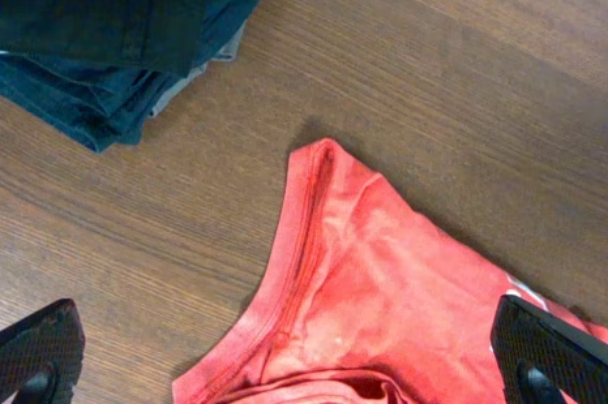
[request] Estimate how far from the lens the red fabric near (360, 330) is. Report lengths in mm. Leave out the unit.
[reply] 300
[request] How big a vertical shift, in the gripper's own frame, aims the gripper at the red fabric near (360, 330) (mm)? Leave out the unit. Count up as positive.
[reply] -161
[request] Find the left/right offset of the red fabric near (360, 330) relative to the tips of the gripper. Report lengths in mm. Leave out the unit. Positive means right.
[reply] 50
